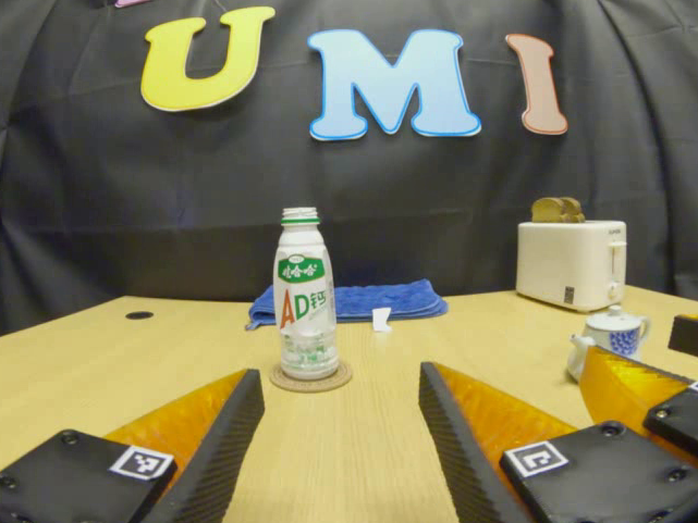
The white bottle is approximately 63 mm in width.
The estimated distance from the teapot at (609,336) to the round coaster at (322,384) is 308 mm.
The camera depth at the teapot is 233 mm.
